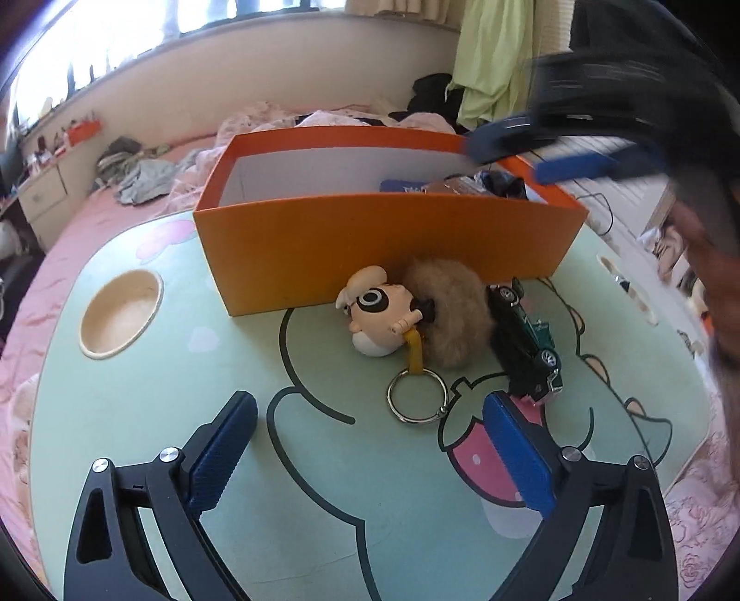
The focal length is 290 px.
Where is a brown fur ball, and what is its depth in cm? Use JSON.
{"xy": [458, 334], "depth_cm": 12.1}
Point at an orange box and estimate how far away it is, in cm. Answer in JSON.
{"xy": [291, 213], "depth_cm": 10.5}
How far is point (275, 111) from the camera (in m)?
0.697
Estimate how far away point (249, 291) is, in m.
0.131
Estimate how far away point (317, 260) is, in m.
0.128
